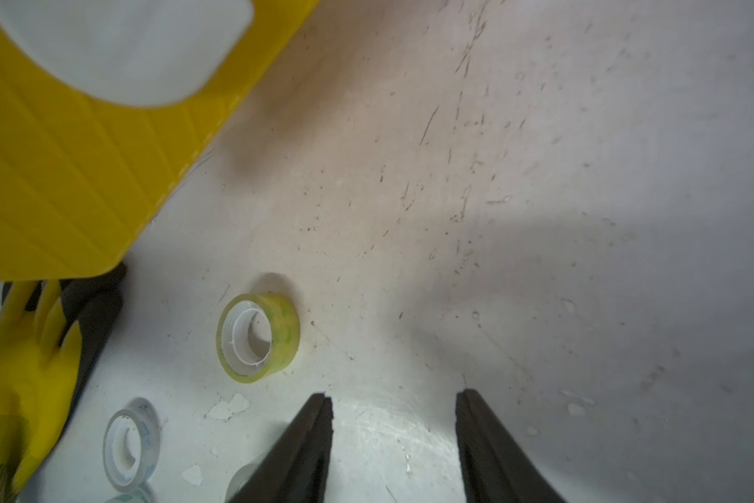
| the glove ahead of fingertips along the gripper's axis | 0.097 m. |
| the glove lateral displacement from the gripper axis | Left 0.229 m. |
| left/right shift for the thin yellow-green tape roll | Left 0.080 m. |
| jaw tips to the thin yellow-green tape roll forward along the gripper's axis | 0.065 m. |
